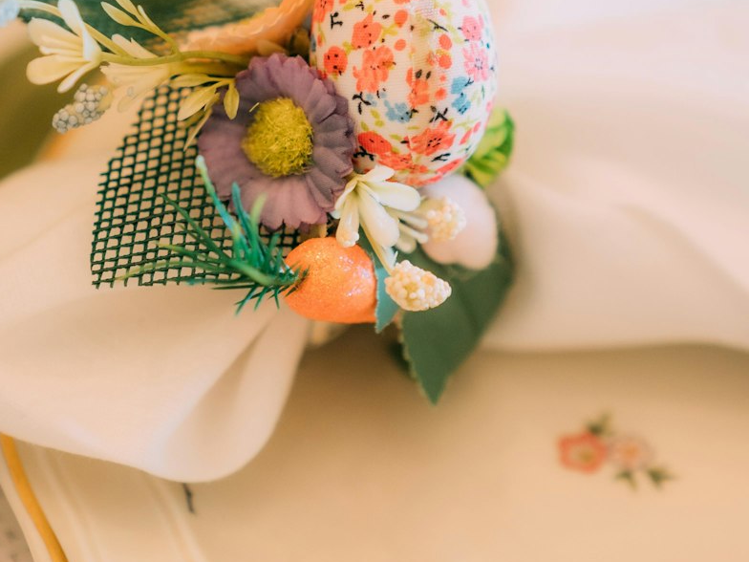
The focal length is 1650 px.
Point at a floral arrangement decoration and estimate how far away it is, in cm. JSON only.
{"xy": [292, 130], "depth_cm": 25.2}
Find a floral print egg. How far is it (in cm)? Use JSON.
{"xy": [405, 43], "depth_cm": 24.8}
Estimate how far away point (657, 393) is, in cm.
31.1
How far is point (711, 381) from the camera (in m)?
0.311
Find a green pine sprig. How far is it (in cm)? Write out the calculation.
Pixel: (231, 258)
Edges: (160, 241), (302, 278)
Size in pixels = √((302 − 160)² + (278 − 241)²) = 147 px
Actual size ≈ 2.2 cm
Distance = focal length × actual size / size in pixels = 1650 × 2.2 / 147 = 24.7 cm
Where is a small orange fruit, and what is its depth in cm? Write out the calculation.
Pixel: (333, 282)
Edges: (293, 248), (374, 319)
Size in pixels = √((374 − 293)² + (319 − 248)²) = 108 px
Actual size ≈ 1.7 cm
Distance = focal length × actual size / size in pixels = 1650 × 1.7 / 108 = 26.0 cm
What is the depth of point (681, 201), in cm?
29.1
